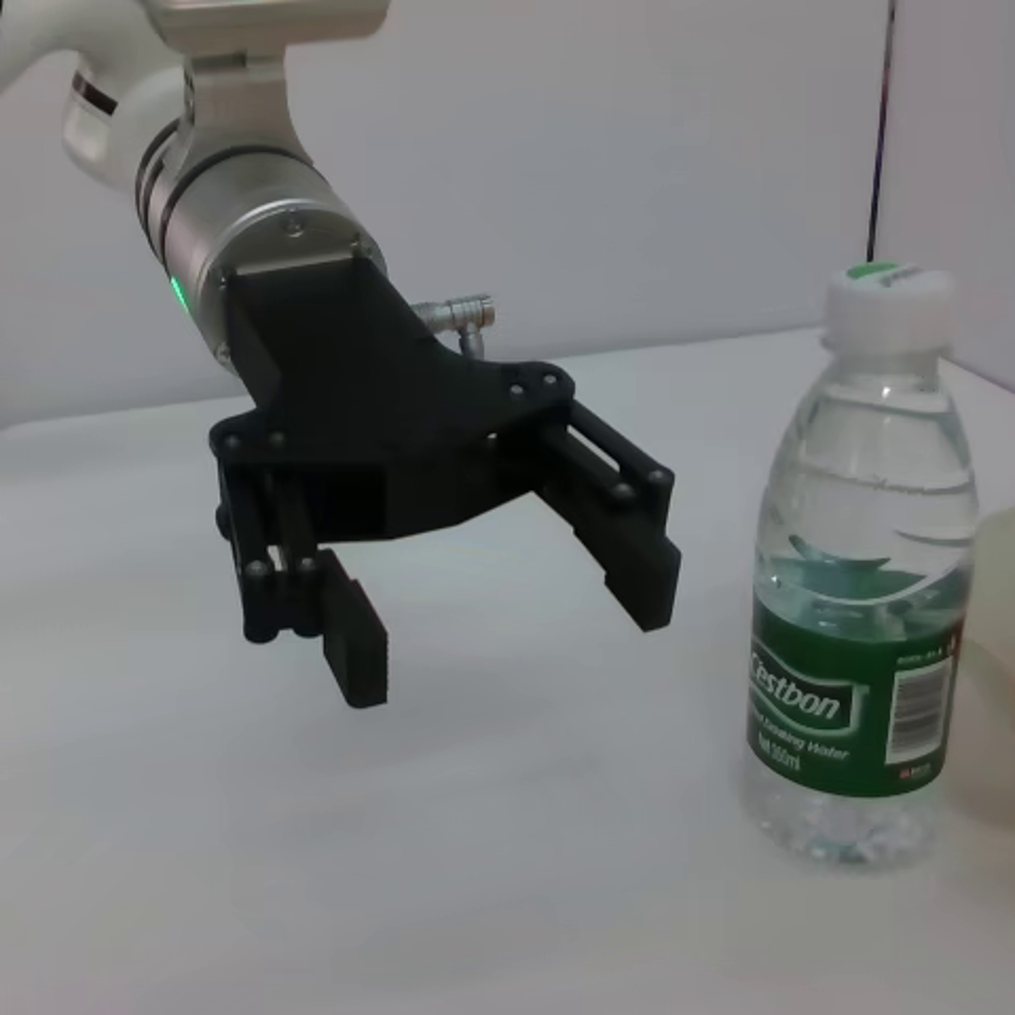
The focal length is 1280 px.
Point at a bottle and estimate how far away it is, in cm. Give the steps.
Pixel: (868, 527)
Opposite edges: (833, 864), (893, 264)
Apparent size = √((893 − 833)² + (864 − 264)²) = 603 px
True size ≈ 18.0 cm
Depth = focal length × true size ÷ apparent size = 1280 × 18.0 ÷ 603 = 38.2 cm
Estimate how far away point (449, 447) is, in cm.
29.9
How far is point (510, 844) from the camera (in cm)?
41.4
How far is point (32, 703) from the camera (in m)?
0.507
